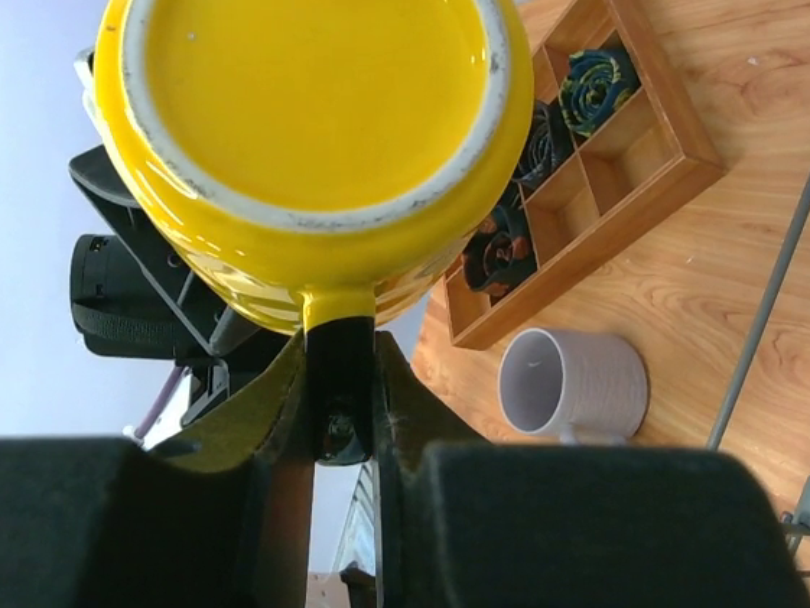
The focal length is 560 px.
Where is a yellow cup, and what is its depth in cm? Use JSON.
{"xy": [312, 94], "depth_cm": 10.0}
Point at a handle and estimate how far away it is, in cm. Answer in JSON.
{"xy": [338, 318], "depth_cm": 10.8}
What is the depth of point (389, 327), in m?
0.913
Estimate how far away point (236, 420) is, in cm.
8.6
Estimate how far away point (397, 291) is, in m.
0.115
